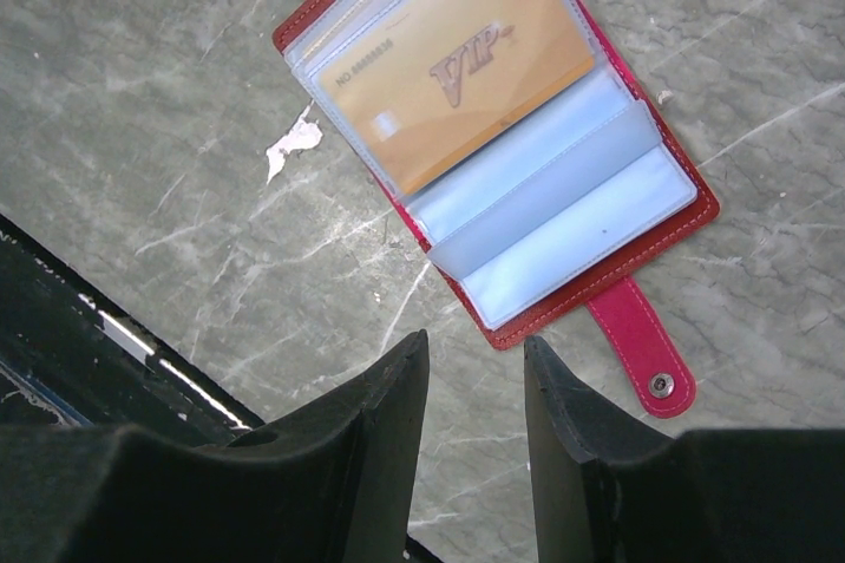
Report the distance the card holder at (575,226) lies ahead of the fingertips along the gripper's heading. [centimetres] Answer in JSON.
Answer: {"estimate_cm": 5.9}
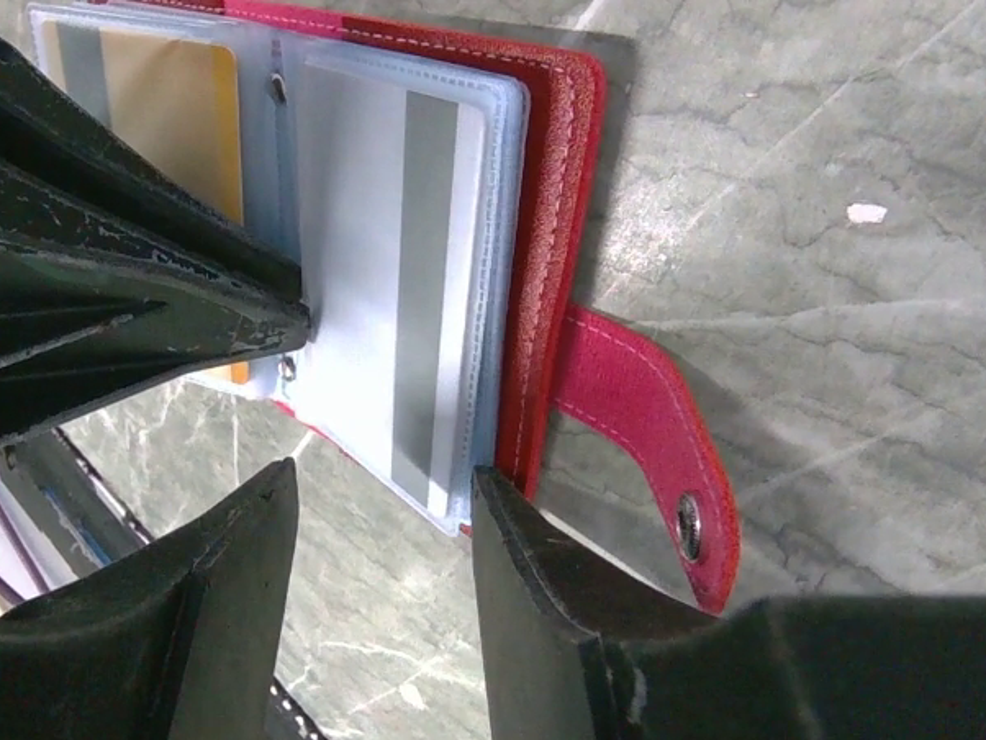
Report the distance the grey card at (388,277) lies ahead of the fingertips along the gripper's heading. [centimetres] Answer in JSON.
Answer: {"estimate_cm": 2.7}
